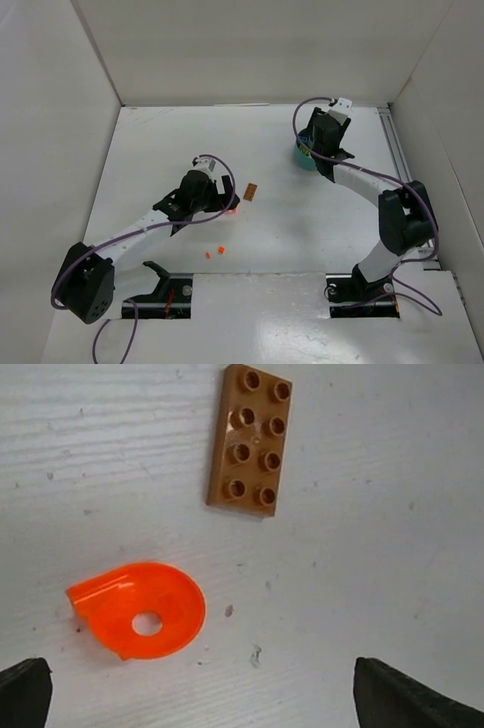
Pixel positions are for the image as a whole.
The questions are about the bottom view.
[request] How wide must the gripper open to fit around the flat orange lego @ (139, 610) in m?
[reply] 0.047
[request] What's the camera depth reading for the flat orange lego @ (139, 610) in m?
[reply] 0.218
